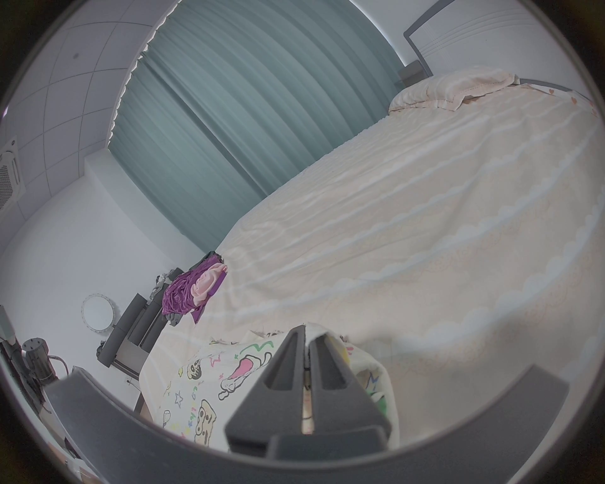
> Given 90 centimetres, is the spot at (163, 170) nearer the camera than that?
no
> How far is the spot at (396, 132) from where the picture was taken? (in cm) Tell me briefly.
About 45.3 centimetres from the camera.
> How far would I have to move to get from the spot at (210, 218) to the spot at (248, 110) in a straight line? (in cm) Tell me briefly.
The distance is about 140.1 centimetres.
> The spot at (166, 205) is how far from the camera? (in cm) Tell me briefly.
The camera is 191.1 centimetres from the spot at (166, 205).
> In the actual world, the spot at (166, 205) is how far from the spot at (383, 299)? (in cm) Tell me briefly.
Just about 276.6 centimetres.
